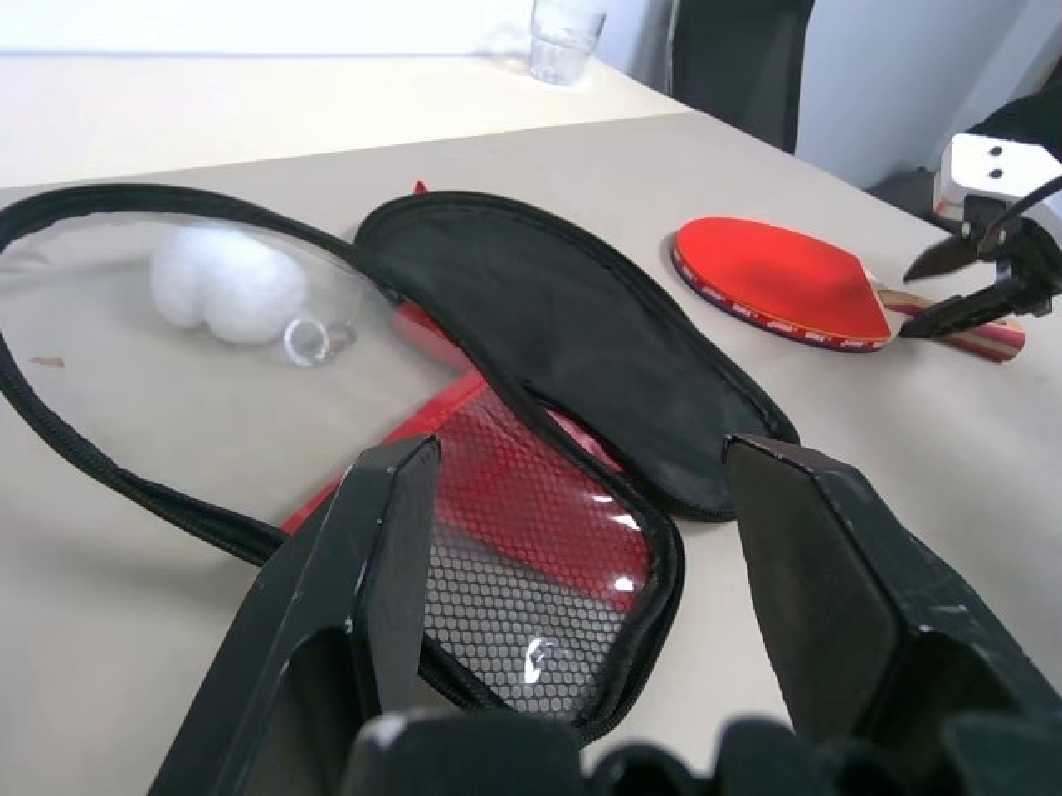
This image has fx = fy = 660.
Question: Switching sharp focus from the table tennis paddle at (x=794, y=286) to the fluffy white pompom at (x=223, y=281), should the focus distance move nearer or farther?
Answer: nearer

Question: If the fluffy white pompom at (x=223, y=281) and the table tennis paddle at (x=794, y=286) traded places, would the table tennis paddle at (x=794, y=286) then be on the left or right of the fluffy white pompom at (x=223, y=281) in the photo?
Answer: left

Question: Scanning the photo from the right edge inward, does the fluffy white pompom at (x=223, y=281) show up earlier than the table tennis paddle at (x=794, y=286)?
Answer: no

